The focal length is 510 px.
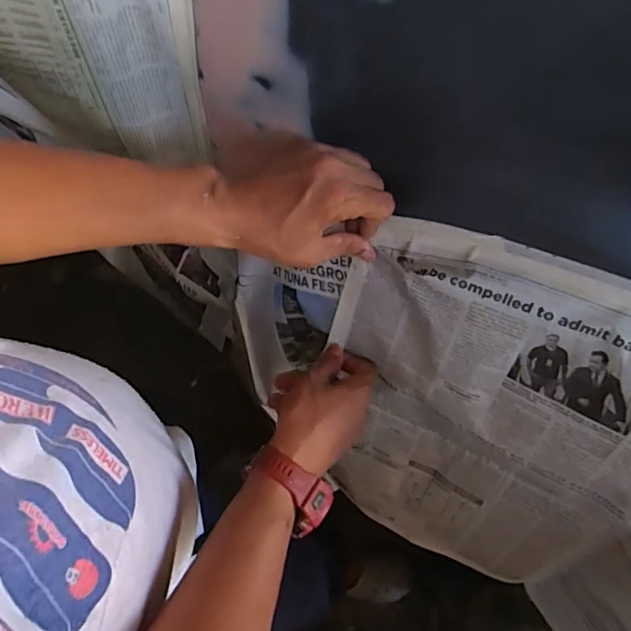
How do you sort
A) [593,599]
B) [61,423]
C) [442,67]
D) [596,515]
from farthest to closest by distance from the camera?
1. [593,599]
2. [596,515]
3. [442,67]
4. [61,423]

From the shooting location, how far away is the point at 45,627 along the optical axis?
24.1 centimetres

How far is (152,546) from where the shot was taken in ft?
1.15

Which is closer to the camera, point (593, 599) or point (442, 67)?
point (442, 67)

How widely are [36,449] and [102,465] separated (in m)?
0.05

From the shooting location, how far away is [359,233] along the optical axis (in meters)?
0.44

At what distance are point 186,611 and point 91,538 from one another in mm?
93

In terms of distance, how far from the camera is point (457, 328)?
0.42 meters

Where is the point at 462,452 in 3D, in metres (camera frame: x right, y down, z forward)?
(0.164, 0.152, 0.567)

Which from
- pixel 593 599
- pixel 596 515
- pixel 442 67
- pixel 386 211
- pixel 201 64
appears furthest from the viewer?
pixel 593 599

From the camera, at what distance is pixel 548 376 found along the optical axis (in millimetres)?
405

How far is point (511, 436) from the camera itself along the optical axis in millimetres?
459

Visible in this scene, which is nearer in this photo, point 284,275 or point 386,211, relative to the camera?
point 386,211

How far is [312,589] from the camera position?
939mm

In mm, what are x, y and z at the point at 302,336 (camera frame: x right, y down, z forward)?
(-14, 24, 584)

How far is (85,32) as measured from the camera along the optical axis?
0.41 metres

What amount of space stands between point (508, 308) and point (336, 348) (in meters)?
0.18

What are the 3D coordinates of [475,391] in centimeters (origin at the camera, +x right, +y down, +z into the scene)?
(14.1, 6.7, 45.0)

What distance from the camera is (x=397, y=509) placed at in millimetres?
726

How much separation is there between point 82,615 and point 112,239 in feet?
0.78

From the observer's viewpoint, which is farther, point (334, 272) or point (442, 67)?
point (334, 272)

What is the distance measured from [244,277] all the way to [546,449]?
36.2cm

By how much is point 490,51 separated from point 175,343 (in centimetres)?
134.9
